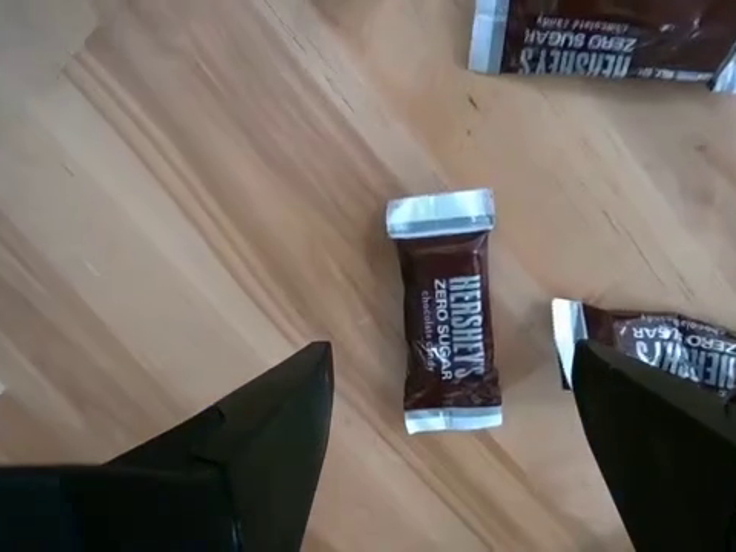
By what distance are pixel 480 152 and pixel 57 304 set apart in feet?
0.515

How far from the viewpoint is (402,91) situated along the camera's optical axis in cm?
14.5

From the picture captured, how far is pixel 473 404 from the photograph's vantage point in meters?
0.161

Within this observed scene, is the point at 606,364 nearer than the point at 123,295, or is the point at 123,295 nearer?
the point at 606,364

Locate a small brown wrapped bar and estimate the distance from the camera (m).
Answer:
(448, 331), 0.156 m

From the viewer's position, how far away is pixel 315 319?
6.72 inches

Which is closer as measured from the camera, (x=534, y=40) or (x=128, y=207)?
(x=534, y=40)

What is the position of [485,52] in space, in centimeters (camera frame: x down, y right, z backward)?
(-6.2, 3.3, -13.6)

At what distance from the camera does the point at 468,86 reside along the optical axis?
14.1cm

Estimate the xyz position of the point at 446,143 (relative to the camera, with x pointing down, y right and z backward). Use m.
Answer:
(-0.039, 0.024, -0.146)

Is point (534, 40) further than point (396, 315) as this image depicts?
No

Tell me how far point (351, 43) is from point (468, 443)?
0.136 m

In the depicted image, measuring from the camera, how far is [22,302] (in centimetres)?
18.9

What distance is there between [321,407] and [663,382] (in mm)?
60

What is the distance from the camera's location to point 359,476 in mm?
184

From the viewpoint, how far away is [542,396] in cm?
16.3

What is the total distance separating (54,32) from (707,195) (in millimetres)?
204

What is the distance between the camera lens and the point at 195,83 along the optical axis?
15.7 cm
